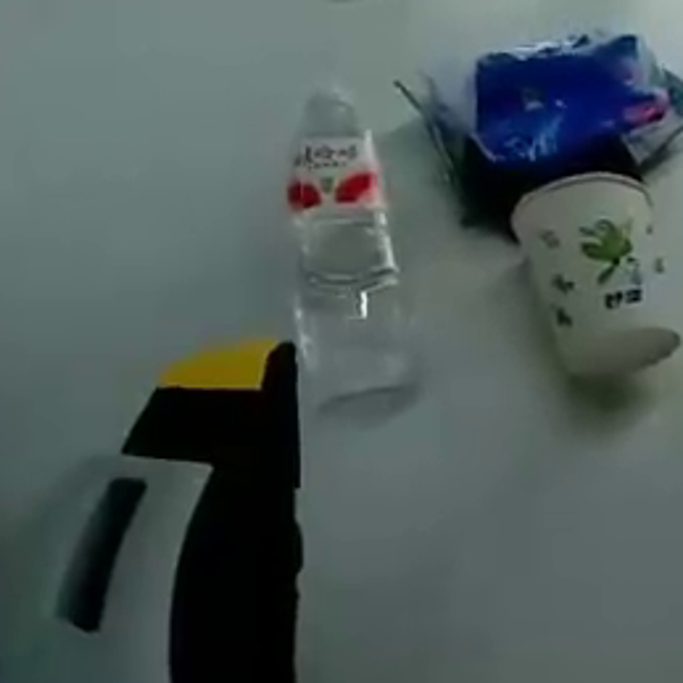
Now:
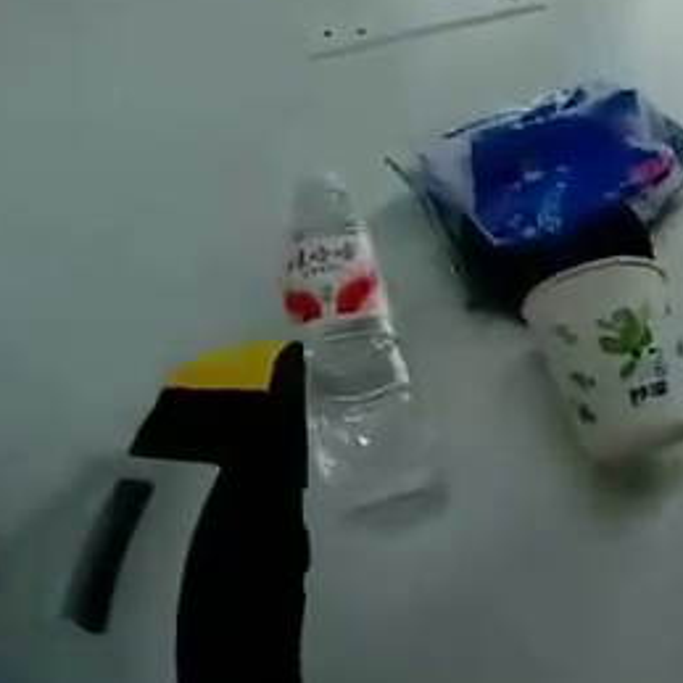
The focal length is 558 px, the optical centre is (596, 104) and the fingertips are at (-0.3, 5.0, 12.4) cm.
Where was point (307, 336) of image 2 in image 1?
[304, 224]
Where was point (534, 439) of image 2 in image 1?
[514, 346]
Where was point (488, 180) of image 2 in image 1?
[490, 100]
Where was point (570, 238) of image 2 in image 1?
[564, 162]
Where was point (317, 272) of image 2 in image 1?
[321, 167]
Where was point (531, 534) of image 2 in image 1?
[503, 434]
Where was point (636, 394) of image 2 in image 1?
[612, 298]
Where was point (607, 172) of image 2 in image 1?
[604, 109]
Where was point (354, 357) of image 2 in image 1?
[346, 241]
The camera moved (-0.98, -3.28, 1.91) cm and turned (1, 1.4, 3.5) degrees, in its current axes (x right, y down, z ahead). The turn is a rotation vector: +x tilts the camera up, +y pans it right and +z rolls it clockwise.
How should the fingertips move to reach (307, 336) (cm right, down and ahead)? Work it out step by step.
Same point in image 1: (304, 224)
Lens distortion: too large to triangulate
Estimated depth ≈ 19.8 cm
Right of the camera ≈ -12.2 cm
Down from the camera ≈ 9.8 cm
Offset = (right, down, depth) - fingertips = (-12.2, 9.8, 19.8) - (-0.3, 5.0, 12.4) = (-11.9, 4.8, 7.4) cm
If I closed now, would that point be between the fingertips? no
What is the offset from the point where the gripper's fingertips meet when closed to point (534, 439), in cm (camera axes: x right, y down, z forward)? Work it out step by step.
Same point in image 1: (514, 346)
Lens distortion: too large to triangulate
Estimated depth ≈ 22.5 cm
Right of the camera ≈ -2.9 cm
Down from the camera ≈ 15.6 cm
Offset = (right, down, depth) - fingertips = (-2.9, 15.6, 22.5) - (-0.3, 5.0, 12.4) = (-2.6, 10.6, 10.1) cm
If I closed now, would that point be between the fingertips? no
